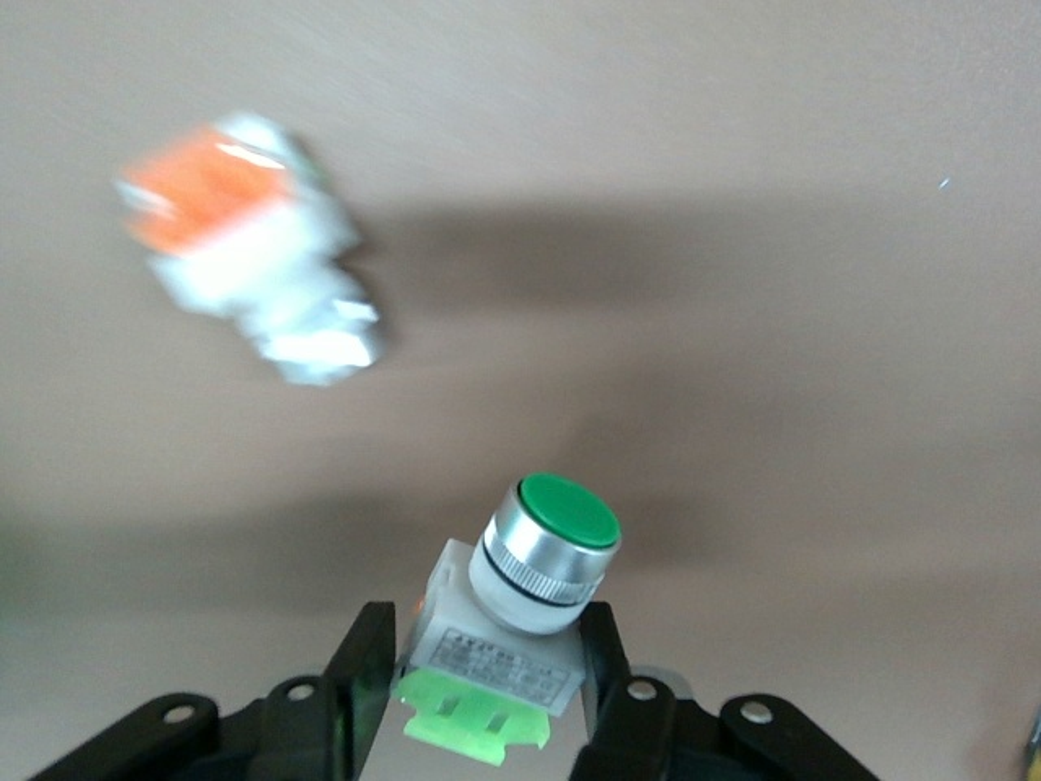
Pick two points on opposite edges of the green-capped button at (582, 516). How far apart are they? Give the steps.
True size ≈ 2.6 cm
Endpoints: (518, 485), (619, 535)
Size in pixels = sqrt((619 - 518)^2 + (535 - 485)^2) = 113 px
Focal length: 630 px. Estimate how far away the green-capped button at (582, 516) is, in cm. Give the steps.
Distance from the camera = focal length * true size / size in pixels = 630 * 2.6 / 113 = 14.5 cm
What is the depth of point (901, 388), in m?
0.207
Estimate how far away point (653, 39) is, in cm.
16.7
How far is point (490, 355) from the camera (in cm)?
19.5
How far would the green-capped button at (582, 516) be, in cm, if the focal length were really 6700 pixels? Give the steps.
Distance from the camera = focal length * true size / size in pixels = 6700 * 2.6 / 113 = 154.2 cm
